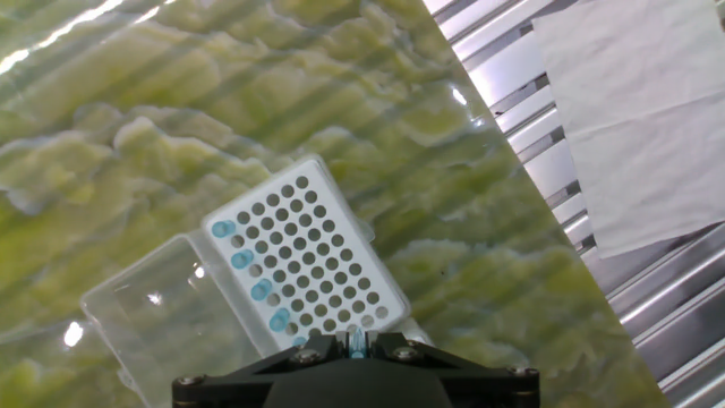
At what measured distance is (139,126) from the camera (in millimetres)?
365

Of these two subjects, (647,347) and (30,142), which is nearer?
(30,142)

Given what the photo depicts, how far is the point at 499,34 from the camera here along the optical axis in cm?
37.7

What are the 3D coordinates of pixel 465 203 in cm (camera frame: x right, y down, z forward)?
(7.3, 0.3, 37.6)

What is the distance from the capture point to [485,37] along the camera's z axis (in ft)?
1.236

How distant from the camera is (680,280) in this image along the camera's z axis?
0.386m

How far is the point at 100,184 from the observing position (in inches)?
14.33

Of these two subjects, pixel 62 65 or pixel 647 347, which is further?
pixel 647 347

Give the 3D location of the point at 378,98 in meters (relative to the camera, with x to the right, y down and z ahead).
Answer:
(0.010, -0.074, 0.372)

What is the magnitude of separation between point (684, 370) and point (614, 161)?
167 mm

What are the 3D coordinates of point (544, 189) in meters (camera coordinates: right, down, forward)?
(0.132, -0.007, 0.379)

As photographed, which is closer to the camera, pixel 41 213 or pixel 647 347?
pixel 41 213

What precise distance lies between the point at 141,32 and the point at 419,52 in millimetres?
199

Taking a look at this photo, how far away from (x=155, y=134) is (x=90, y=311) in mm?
133

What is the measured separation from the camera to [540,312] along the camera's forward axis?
0.379 metres

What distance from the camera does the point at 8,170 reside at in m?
0.361

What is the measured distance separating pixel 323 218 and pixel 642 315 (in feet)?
0.837

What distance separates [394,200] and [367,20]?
13.1 cm

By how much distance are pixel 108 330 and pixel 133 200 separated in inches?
3.69

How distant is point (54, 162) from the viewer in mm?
362

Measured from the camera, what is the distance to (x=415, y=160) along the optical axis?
1.226 feet
